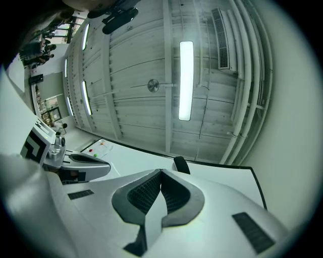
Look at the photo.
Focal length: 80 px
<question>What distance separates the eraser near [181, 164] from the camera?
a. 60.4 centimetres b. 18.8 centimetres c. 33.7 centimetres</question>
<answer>c</answer>
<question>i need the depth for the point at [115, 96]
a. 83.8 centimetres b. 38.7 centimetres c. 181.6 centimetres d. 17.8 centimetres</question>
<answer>c</answer>
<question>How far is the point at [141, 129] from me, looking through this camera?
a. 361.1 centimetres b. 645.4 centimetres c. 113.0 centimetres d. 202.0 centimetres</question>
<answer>d</answer>
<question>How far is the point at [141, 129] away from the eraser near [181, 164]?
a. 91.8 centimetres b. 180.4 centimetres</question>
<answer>b</answer>
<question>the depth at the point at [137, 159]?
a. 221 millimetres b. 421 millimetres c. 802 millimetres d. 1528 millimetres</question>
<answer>b</answer>
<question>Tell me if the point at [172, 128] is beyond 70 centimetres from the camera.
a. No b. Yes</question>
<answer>b</answer>
